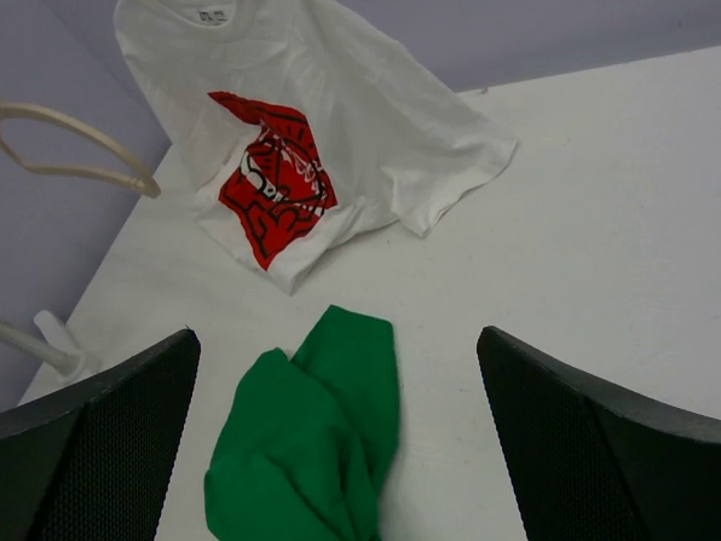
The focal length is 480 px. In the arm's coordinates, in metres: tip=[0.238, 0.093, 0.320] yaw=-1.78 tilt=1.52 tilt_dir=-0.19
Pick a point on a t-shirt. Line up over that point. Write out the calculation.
T-shirt: at (313, 134)
Where the gripper would land: (523, 501)
Error right in the image ≈ -0.119 m
Error up in the image ≈ 0.353 m
Image right, in the arm's axes = (cos(yaw), sin(yaw)) = (cos(-1.78), sin(-1.78)) = (-0.208, -0.978)
Image up, in the arm's axes = (-sin(yaw), cos(yaw)) = (0.978, -0.208)
Move = error right · image right + error up · image up = -0.119 · (-0.208, -0.978) + 0.353 · (0.978, -0.208) = (0.370, 0.043) m
New position = tip + move = (0.238, 0.093) + (0.370, 0.043) = (0.608, 0.136) m
Distance to move = √(0.370² + 0.043²) = 0.372 m
Lined up already (within 0.02 m)? 0.372 ≥ 0.02, so no
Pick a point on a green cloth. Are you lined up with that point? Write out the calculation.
Green cloth: at (307, 441)
Where the gripper would land: (523, 501)
Error right in the image ≈ -0.152 m
Error up in the image ≈ 0.046 m
Image right, in the arm's axes = (cos(yaw), sin(yaw)) = (cos(-1.78), sin(-1.78)) = (-0.208, -0.978)
Image up, in the arm's axes = (-sin(yaw), cos(yaw)) = (0.978, -0.208)
Move = error right · image right + error up · image up = -0.152 · (-0.208, -0.978) + 0.046 · (0.978, -0.208) = (0.077, 0.139) m
New position = tip + move = (0.238, 0.093) + (0.077, 0.139) = (0.315, 0.232) m
Distance to move = √(0.077² + 0.139²) = 0.159 m
Lined up (within 0.02 m)? 0.159 ≥ 0.02, so no
